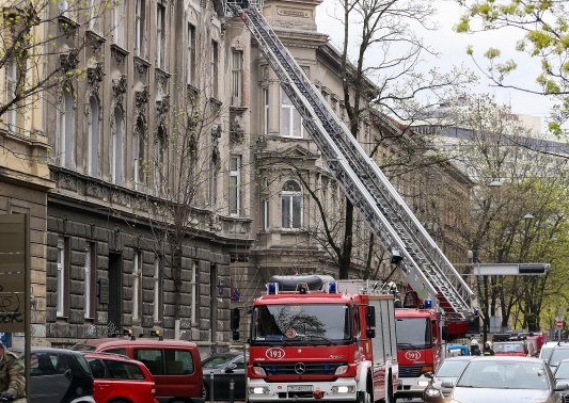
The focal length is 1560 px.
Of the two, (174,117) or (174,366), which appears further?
(174,117)

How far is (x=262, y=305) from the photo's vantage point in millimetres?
31328

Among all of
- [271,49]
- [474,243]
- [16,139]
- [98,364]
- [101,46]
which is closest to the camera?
[98,364]

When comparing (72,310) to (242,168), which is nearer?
(72,310)

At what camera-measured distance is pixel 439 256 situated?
49448mm

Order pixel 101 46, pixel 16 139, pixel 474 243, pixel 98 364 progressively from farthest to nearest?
pixel 474 243 → pixel 101 46 → pixel 16 139 → pixel 98 364

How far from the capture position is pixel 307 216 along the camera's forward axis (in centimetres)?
6718

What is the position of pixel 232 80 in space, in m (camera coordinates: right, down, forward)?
(-2.03, -4.70, 60.58)

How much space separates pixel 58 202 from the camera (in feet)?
134

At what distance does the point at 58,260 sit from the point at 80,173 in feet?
9.10

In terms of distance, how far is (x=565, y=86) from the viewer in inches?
793

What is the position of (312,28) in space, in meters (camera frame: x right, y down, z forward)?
(1.24, -7.75, 69.71)

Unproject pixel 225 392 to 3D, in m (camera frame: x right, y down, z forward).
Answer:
(-1.59, 5.19, 42.35)

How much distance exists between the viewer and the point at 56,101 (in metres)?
40.9

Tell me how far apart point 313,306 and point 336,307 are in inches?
18.7

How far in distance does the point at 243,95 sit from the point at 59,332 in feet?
72.8

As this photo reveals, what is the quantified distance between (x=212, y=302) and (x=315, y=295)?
26.1 meters

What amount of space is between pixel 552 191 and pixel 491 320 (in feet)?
23.8

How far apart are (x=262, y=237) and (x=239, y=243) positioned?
6.63 meters

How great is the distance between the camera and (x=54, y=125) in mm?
41292

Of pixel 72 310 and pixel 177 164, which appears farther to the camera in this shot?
pixel 177 164

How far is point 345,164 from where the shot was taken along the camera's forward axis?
50819 mm

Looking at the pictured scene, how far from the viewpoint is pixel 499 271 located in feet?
206
